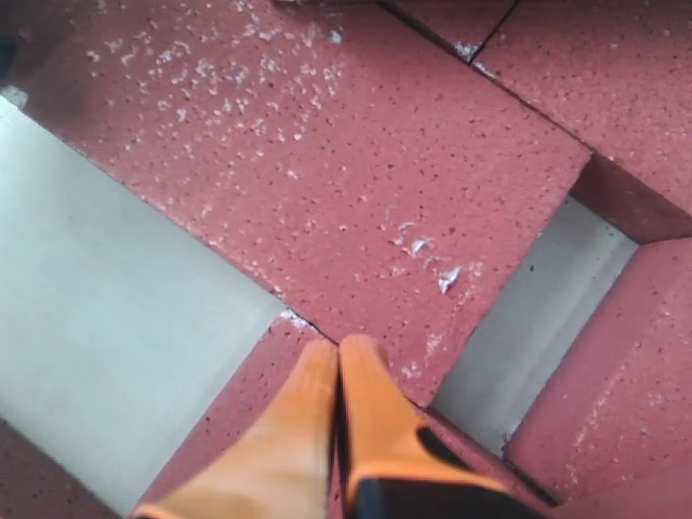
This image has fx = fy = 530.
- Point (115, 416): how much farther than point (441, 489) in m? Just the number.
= 0.178
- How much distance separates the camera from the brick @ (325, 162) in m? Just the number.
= 0.206
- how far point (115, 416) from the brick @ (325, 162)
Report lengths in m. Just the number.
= 0.151
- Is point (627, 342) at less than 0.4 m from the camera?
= yes
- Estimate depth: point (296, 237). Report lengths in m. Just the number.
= 0.203
